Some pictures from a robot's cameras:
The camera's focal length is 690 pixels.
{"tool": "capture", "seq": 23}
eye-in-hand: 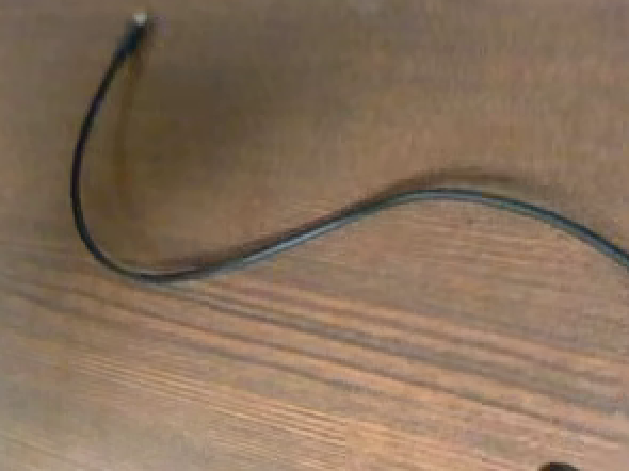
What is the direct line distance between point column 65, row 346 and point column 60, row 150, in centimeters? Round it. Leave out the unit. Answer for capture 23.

11

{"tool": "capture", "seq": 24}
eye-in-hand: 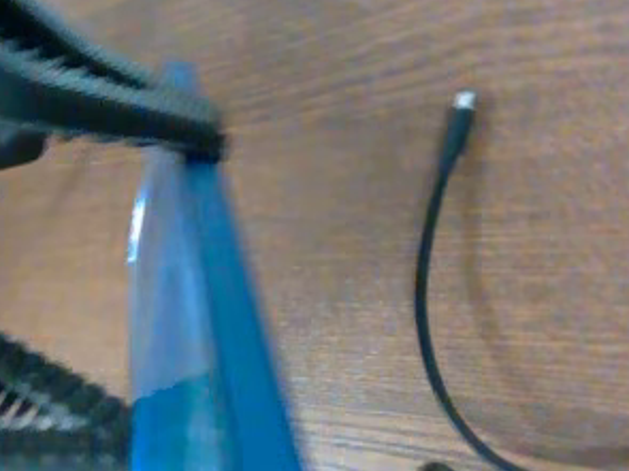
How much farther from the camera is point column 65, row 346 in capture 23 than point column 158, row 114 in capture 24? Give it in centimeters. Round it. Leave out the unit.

21

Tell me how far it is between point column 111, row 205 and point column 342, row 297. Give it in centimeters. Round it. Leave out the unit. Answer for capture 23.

13

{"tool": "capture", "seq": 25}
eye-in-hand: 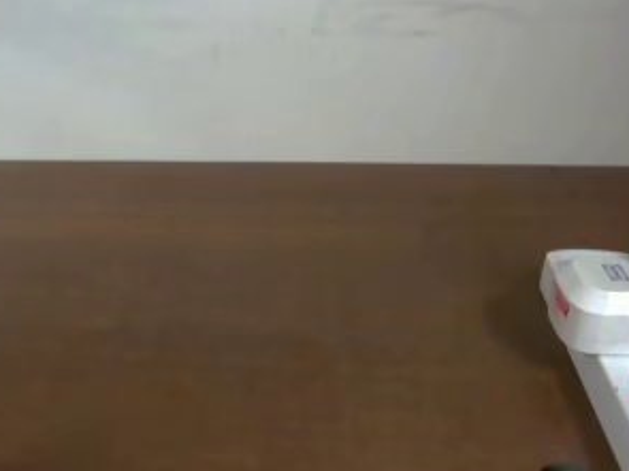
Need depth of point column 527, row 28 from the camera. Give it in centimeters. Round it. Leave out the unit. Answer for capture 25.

58

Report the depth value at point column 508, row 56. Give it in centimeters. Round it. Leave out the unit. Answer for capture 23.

31

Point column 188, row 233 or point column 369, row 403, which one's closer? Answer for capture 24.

point column 188, row 233

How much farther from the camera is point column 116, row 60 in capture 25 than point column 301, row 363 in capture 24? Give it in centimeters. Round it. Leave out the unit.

27

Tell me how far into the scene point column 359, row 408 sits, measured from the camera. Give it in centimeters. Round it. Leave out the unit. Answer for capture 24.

29

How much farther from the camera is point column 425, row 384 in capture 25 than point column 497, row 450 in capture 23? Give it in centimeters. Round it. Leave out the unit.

10

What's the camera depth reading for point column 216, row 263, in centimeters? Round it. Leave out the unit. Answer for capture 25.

48

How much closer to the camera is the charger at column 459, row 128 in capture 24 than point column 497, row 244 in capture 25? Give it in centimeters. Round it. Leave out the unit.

23

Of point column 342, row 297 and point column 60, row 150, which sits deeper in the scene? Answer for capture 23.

point column 60, row 150

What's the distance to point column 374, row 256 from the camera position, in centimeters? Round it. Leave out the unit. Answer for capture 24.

30

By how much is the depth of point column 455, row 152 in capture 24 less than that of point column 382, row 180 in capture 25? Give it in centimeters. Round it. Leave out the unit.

32

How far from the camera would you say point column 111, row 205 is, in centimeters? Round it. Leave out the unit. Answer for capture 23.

35

